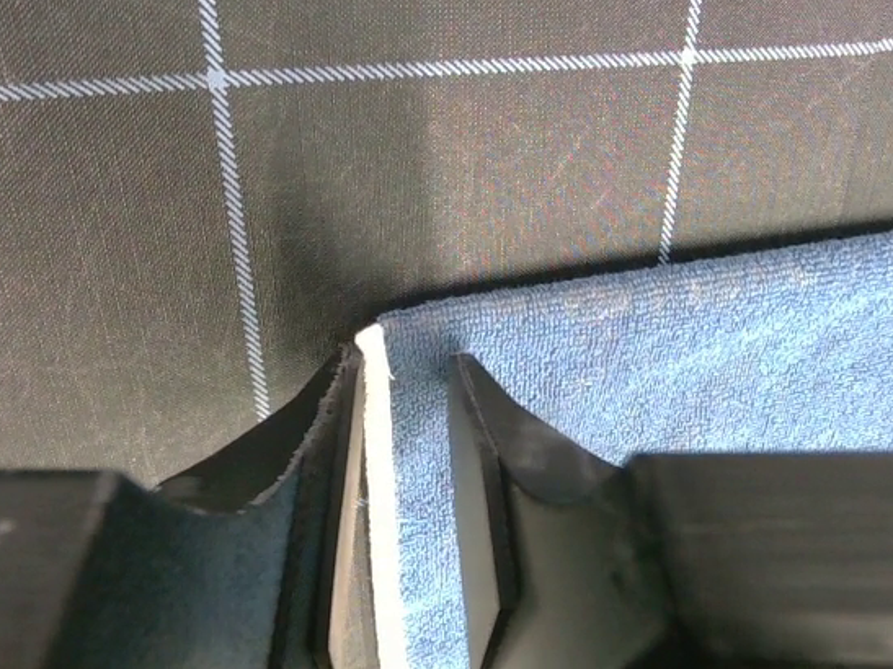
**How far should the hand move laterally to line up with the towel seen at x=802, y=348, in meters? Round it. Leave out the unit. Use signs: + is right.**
0.11

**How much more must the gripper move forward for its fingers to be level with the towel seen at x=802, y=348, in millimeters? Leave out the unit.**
17

